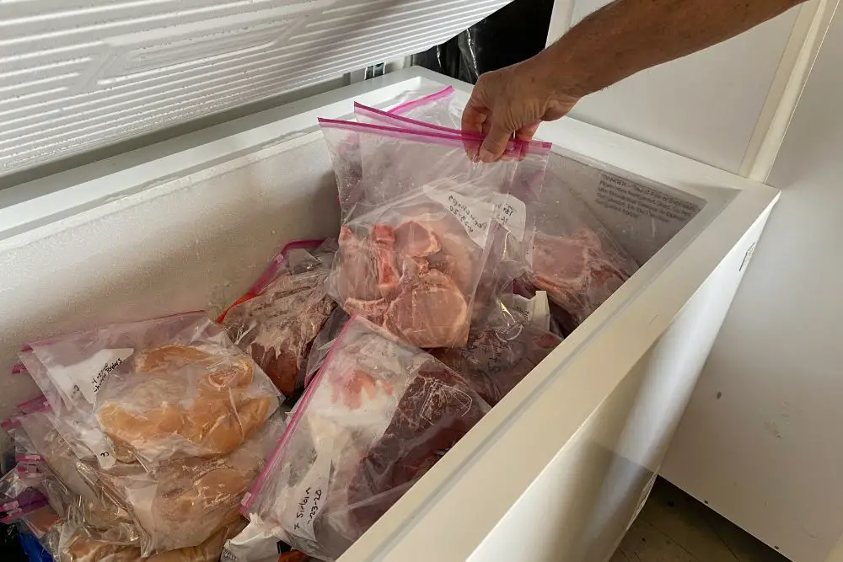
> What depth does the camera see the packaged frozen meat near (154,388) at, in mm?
Around 868 mm.
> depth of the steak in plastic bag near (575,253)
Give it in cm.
It's 103.1 cm away.
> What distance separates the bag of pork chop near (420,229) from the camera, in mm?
Somewhere near 962 mm.
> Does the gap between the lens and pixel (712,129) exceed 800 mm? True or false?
true
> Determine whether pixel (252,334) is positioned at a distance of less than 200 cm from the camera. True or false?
true
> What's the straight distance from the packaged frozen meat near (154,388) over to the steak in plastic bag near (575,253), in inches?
20.1 in or so.
